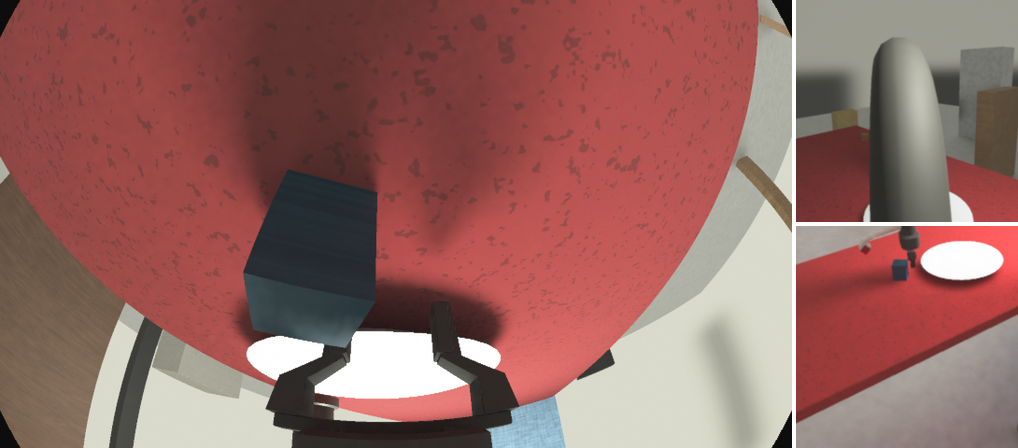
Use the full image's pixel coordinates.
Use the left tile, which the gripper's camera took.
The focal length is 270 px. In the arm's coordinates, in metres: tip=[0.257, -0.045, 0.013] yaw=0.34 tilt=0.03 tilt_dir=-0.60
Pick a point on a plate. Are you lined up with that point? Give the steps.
Plate: at (372, 364)
Going straight down, the gripper lands at: (390, 270)
Offset right in the picture ≈ -0.017 m
Offset up in the picture ≈ -0.151 m
Picture right, in the arm's axes = (cos(yaw), sin(yaw)) = (cos(0.34), sin(0.34)) = (0.943, 0.333)
Picture up, in the arm's axes = (-sin(yaw), cos(yaw)) = (-0.333, 0.943)
Move = offset right · picture right + offset up · picture up = -0.017 · (0.943, 0.333) + (-0.151) · (-0.333, 0.943) = (0.034, -0.148) m
New position = tip + move = (0.257, -0.045) + (0.034, -0.148) = (0.291, -0.193) m
Distance to move = √(0.034² + (-0.148)²) = 0.152 m
Lined up (within 0.02 m)? 0.152 ≥ 0.02, so no
